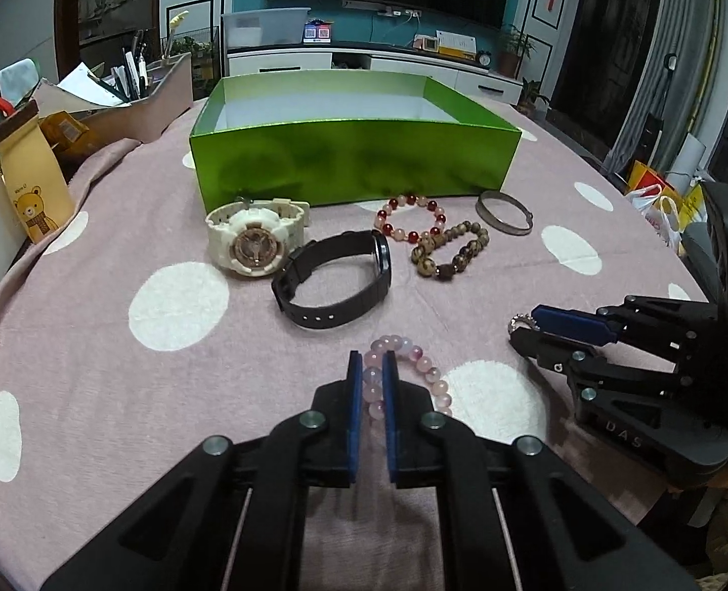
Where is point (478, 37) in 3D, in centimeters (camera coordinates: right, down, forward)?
(84.6, -191.1, 159.1)

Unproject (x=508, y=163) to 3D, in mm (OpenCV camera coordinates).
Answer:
(138, -125, 253)

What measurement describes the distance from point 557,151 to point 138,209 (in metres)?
0.617

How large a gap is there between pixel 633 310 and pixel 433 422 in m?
0.156

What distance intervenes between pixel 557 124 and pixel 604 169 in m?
0.833

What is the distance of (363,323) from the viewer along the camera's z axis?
17.5 centimetres

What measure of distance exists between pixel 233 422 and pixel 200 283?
0.094 m

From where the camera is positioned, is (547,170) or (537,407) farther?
(547,170)

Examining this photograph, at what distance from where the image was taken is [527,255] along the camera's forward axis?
0.759 ft

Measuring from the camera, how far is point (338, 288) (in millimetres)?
189

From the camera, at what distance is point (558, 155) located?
16.47 inches

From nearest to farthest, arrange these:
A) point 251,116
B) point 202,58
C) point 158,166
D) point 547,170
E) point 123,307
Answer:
point 123,307, point 158,166, point 251,116, point 547,170, point 202,58

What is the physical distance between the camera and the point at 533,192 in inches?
12.06

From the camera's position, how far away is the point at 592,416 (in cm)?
9.9

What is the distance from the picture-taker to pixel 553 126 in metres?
2.183

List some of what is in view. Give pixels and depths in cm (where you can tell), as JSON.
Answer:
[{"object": "red bead bracelet", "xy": [410, 218]}, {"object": "green box", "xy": [355, 162], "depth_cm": 21.5}, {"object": "white watch", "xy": [251, 238], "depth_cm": 16.8}, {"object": "metal bangle", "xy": [504, 213]}, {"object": "black watch", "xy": [335, 278], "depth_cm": 19.4}, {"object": "brown bead bracelet", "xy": [449, 250]}]

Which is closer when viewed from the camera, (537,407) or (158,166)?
(537,407)

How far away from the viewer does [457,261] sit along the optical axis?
20.5 centimetres
